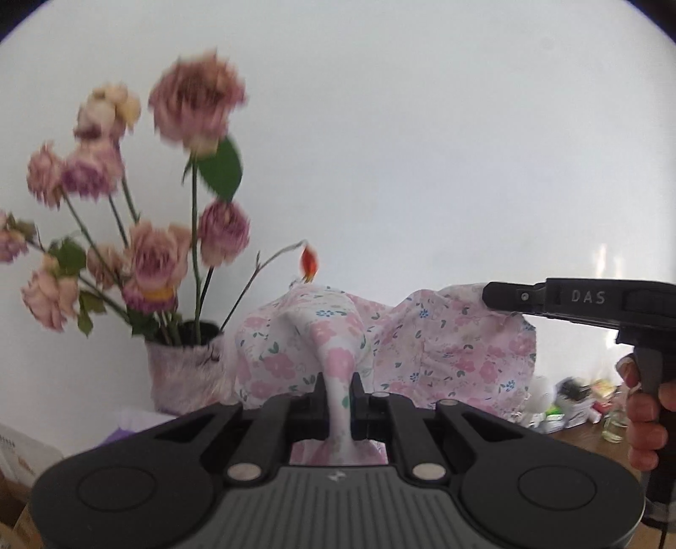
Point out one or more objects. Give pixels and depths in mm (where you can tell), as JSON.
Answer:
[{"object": "red bud", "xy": [309, 259], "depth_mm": 403}, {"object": "pink floral garment", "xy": [448, 351]}]

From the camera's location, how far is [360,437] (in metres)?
0.098

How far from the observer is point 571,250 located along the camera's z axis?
1.846 feet

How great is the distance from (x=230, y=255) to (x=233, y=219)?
41 mm

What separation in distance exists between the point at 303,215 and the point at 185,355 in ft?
0.906

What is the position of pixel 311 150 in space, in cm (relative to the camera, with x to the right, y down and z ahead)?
(-4.2, -24.8, 45.7)

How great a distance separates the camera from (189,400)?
395 mm

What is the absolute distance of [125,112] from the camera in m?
0.214

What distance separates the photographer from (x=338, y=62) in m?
0.419

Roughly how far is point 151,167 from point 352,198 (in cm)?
34.4

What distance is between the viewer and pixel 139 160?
0.409m

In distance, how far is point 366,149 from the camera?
0.467m

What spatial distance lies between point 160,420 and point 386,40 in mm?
702

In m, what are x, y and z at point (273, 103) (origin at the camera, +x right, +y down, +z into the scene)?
(-0.104, -0.329, 0.428)

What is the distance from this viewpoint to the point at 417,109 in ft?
1.500

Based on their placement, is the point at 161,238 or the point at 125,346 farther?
the point at 125,346

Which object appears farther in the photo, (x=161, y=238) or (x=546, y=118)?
(x=546, y=118)

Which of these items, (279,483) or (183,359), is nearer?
(279,483)
